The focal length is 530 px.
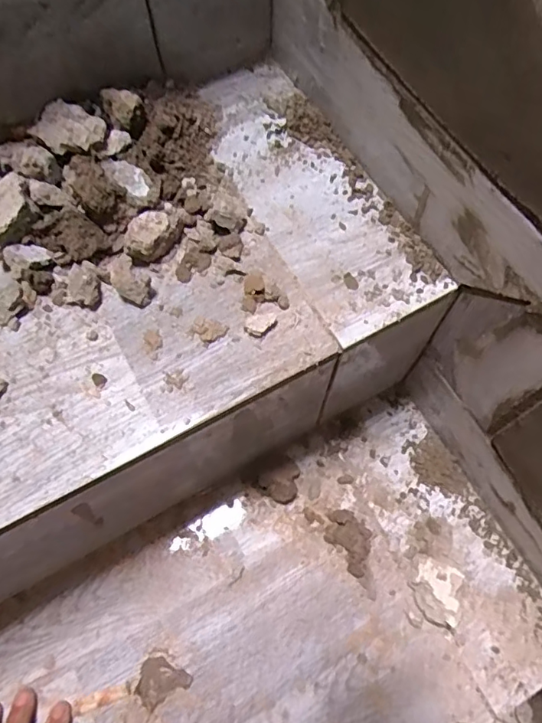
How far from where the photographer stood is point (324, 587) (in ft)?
1.52

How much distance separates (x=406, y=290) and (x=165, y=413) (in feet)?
0.58

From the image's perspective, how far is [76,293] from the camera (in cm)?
34.8

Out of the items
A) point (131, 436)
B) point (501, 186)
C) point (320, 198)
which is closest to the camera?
point (501, 186)

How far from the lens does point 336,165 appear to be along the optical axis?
40.2 cm

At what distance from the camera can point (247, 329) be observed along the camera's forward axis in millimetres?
344

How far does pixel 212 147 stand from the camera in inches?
16.03

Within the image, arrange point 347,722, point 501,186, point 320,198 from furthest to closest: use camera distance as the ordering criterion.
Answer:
1. point 347,722
2. point 320,198
3. point 501,186

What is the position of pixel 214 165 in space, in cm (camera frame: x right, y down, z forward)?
(-4.2, -14.6, 40.0)

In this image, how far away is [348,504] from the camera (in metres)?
0.49

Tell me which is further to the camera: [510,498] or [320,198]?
[510,498]

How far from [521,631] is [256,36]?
537mm

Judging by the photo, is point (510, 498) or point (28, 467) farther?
point (510, 498)

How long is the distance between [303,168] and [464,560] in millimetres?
359

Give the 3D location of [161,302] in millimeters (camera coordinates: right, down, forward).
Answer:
(-73, -39, 355)

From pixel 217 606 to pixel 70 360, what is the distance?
254 mm

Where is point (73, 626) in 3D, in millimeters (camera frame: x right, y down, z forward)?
(-167, 224, 451)

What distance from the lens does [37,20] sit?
0.35 m

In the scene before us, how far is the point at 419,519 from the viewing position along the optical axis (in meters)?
0.48

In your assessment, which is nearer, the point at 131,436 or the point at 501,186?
the point at 501,186

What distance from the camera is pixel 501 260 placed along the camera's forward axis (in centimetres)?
31.2

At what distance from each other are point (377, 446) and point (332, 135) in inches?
10.95

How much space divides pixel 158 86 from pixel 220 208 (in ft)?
0.43
